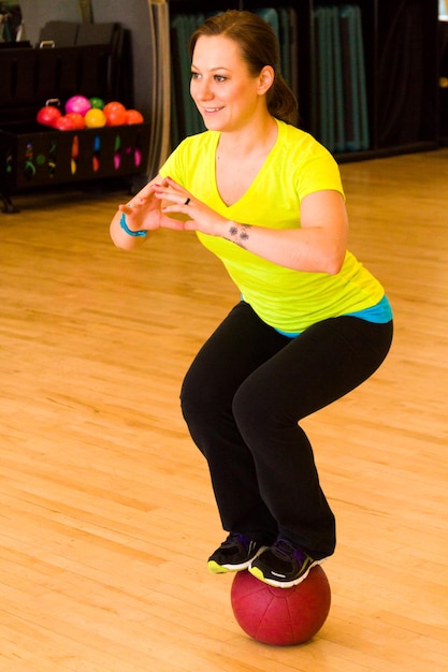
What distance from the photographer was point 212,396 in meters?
3.09

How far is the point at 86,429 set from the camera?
16.3ft

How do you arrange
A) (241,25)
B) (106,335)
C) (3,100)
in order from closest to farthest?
(241,25)
(106,335)
(3,100)

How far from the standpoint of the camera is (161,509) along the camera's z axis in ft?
13.6

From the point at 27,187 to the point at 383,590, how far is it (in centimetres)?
654

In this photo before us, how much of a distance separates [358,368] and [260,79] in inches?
21.8

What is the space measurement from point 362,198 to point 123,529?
6510 millimetres

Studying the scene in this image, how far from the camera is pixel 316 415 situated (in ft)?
16.7

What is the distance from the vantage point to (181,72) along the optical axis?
10.8m

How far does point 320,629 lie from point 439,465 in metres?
1.27

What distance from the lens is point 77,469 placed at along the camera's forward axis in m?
4.52

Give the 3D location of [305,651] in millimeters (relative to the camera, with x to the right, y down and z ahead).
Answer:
(150, 580, 3179)

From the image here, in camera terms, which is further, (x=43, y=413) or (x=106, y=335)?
(x=106, y=335)

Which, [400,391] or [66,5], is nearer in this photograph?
[400,391]

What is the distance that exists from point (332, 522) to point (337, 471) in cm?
133

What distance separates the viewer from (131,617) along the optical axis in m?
3.37

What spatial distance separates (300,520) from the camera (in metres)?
3.06

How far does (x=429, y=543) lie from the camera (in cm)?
381

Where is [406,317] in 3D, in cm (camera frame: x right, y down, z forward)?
(69, -7, 656)

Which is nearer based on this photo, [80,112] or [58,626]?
[58,626]

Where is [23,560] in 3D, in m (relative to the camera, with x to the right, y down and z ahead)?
(-0.44, 0.49, 3.76)

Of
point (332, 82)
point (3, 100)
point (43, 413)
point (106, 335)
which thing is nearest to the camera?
point (43, 413)

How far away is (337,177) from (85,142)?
6959 mm
